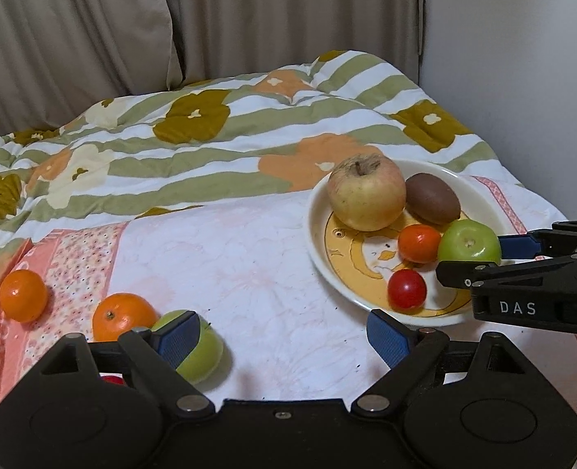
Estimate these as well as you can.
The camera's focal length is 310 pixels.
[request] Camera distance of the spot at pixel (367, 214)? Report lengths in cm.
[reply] approx. 25.4 cm
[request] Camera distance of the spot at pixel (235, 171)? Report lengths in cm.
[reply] approx. 66.8 cm
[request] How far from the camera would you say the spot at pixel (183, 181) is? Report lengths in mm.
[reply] approx. 675 mm
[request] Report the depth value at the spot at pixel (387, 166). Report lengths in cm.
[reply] approx. 25.3 cm
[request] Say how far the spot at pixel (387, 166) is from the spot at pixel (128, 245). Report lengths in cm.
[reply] approx. 28.0 cm
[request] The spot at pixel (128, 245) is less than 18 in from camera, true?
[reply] yes
